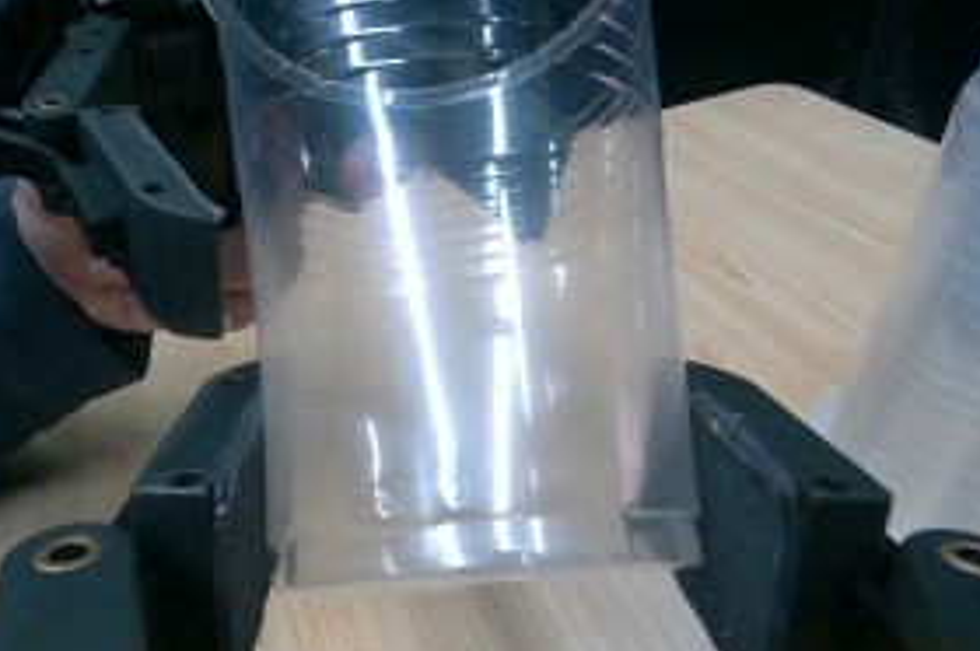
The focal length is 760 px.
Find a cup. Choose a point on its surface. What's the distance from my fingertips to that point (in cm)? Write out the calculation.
Where the fingertips would meet: pixel (454, 428), depth ~ 11.2 cm
Cup: pixel (442, 89), depth ~ 7.8 cm
Forward = object depth - fingertip depth = 7.8 - 11.2 = -3.4 cm
Right of the fingertips ~ -0.4 cm
Down from the fingertips ~ -3.7 cm
Total distance = sqrt(forward**2 + right**2 + down**2) = sqrt((-3.4)**2 + (-0.4)**2 + (-3.7)**2) = 5.0 cm
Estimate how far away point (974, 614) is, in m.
0.061
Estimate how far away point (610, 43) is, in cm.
8.0
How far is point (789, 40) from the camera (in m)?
1.294
